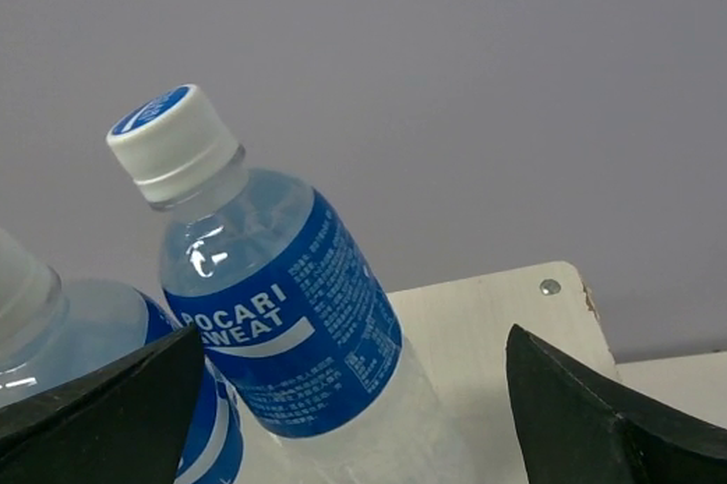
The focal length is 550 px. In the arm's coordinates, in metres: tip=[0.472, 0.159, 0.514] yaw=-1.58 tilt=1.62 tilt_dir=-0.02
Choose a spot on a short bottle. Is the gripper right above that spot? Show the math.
Short bottle: at (265, 268)
Going straight down, the gripper lands at: (379, 397)
Error right in the image: about -0.017 m
Error up in the image: about 0.009 m
Image right, in the arm's axes = (cos(yaw), sin(yaw)) = (cos(-1.58), sin(-1.58)) = (-0.009, -1.000)
Image up, in the arm's axes = (-sin(yaw), cos(yaw)) = (1.000, -0.009)
Move = error right * image right + error up * image up = -0.017 * (-0.009, -1.000) + 0.009 * (1.000, -0.009) = (0.009, 0.017) m
Goal = tip + move = (0.472, 0.159) + (0.009, 0.017) = (0.481, 0.176) m
Distance to move = sqrt(0.009^2 + 0.017^2) = 0.019 m
Lined up (within 0.02 m)? 0.019 < 0.02, so yes
